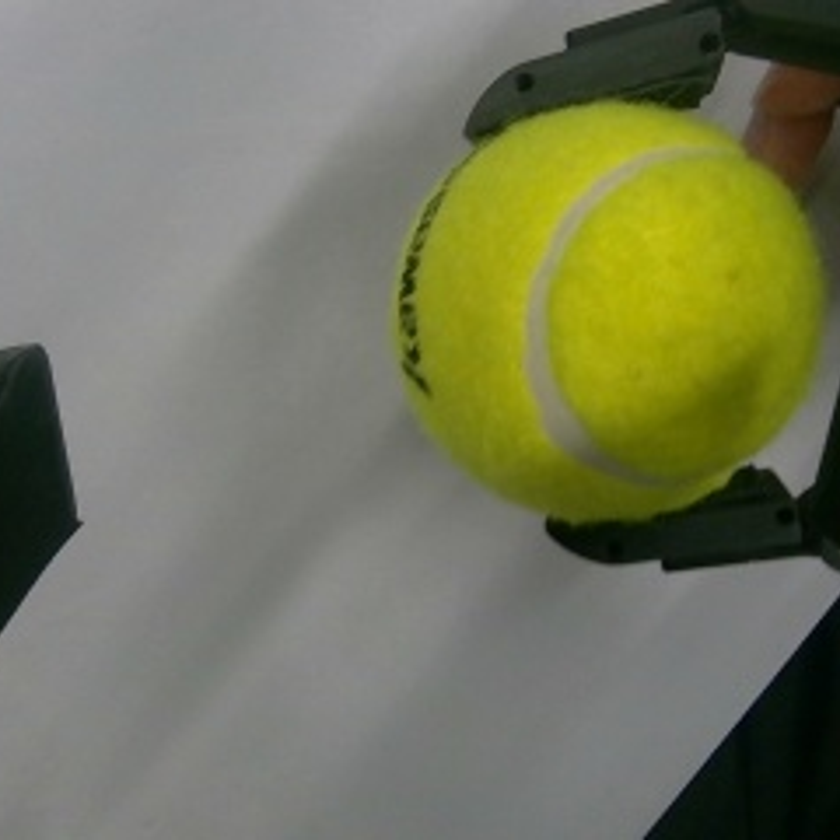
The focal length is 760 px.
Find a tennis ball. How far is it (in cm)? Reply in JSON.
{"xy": [614, 295], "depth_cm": 8.9}
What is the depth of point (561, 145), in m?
0.10
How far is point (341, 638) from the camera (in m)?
0.19
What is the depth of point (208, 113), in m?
0.18
